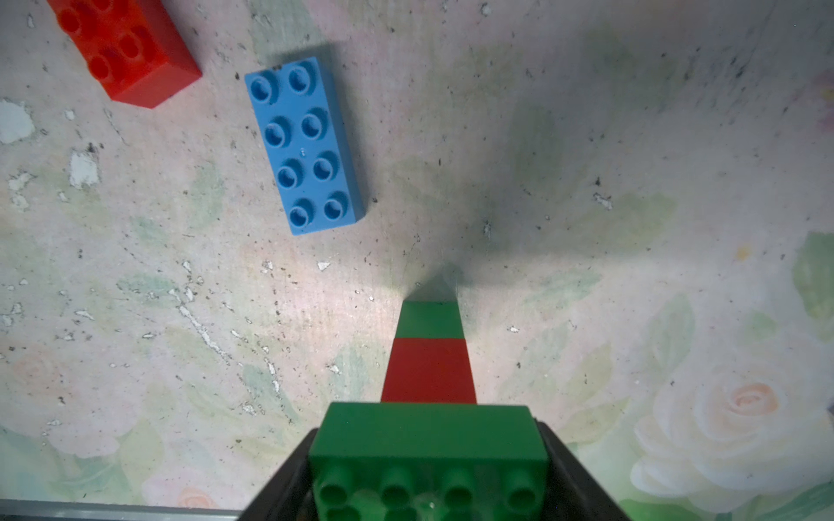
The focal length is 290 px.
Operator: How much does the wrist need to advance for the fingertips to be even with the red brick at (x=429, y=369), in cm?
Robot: 2.5 centimeters
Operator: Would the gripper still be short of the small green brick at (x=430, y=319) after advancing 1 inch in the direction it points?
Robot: Yes
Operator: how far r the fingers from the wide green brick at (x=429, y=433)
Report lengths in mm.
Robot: 22 millimeters
